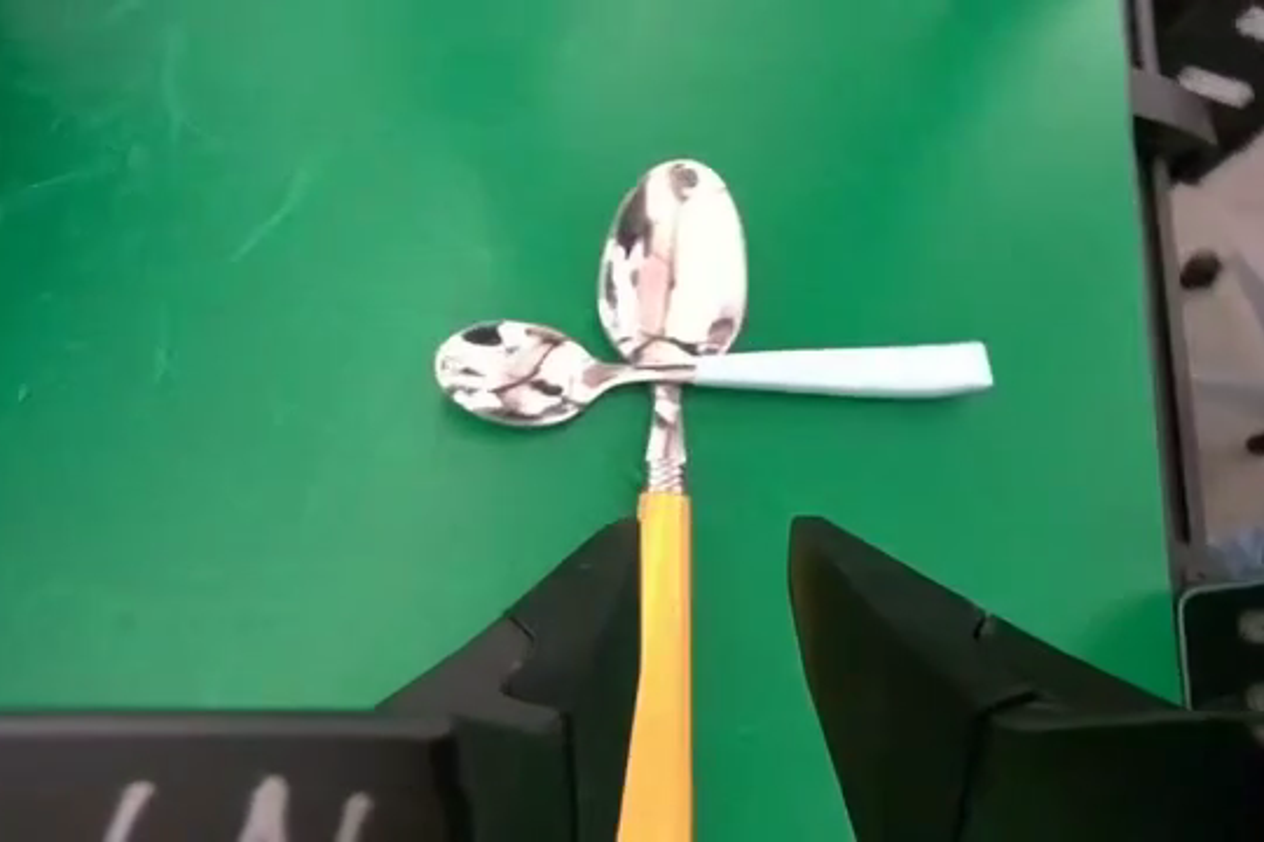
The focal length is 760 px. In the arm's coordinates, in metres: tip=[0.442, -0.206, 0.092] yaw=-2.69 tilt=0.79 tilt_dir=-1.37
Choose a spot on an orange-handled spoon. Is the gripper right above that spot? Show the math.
Orange-handled spoon: at (668, 422)
Where the gripper would land: (602, 641)
Offset right in the image ≈ 0.015 m
Offset up in the image ≈ 0.057 m
Image right, in the arm's axes = (cos(yaw), sin(yaw)) = (cos(-2.69), sin(-2.69)) = (-0.900, -0.436)
Image up, in the arm's axes = (-sin(yaw), cos(yaw)) = (0.436, -0.900)
Move = offset right × image right + offset up × image up = 0.015 × (-0.900, -0.436) + 0.057 × (0.436, -0.900) = (0.011, -0.058) m
Goal = tip + move = (0.442, -0.206) + (0.011, -0.058) = (0.453, -0.264) m
Distance to move = √(0.011² + (-0.058)²) = 0.059 m
Lined up (within 0.02 m)? 0.059 ≥ 0.02, so no
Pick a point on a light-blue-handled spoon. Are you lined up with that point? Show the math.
Light-blue-handled spoon: at (827, 370)
Where the gripper would land: (602, 641)
Offset right in the image ≈ 0.059 m
Offset up in the image ≈ 0.074 m
Image right, in the arm's axes = (cos(yaw), sin(yaw)) = (cos(-2.69), sin(-2.69)) = (-0.900, -0.436)
Image up, in the arm's axes = (-sin(yaw), cos(yaw)) = (0.436, -0.900)
Move = offset right × image right + offset up × image up = 0.059 × (-0.900, -0.436) + 0.074 × (0.436, -0.900) = (-0.021, -0.092) m
Goal = tip + move = (0.442, -0.206) + (-0.021, -0.092) = (0.421, -0.298) m
Distance to move = √((-0.021)² + (-0.092)²) = 0.094 m
Lined up (within 0.02 m)? 0.094 ≥ 0.02, so no
